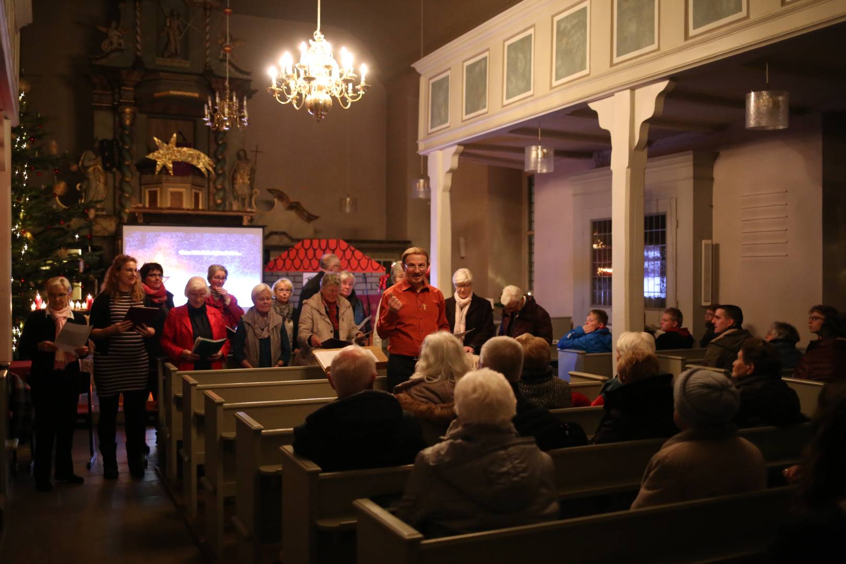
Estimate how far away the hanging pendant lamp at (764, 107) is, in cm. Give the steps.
Opposite edges: (745, 110), (788, 110)
Real size: about 29.4 cm
Size in pixels = 788 - 745 = 43 px
Focal length: about 770 px
Distance from the camera = focal length * real size / size in pixels = 770 * 29.4 / 43 = 526.5 cm
